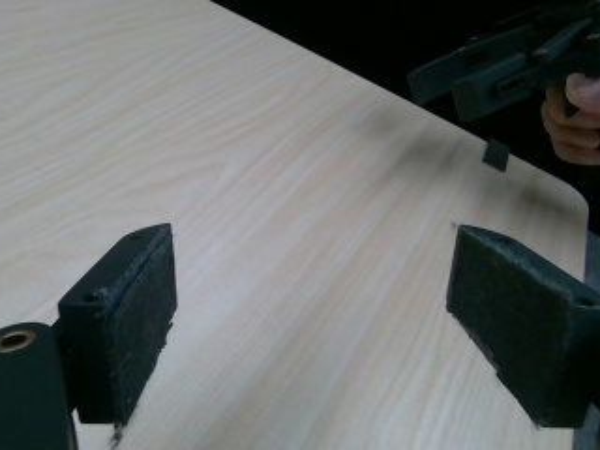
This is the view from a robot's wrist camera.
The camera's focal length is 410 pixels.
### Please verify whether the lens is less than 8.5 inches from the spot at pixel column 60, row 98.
No

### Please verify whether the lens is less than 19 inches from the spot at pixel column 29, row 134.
Yes

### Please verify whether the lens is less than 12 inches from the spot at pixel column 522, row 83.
Yes

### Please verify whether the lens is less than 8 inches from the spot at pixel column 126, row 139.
No

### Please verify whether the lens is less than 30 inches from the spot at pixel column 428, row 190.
Yes

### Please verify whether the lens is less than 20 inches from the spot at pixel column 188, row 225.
Yes

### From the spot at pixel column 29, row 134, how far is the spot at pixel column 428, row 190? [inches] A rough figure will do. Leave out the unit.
11

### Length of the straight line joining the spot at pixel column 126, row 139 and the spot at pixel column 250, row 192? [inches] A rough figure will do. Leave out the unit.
4

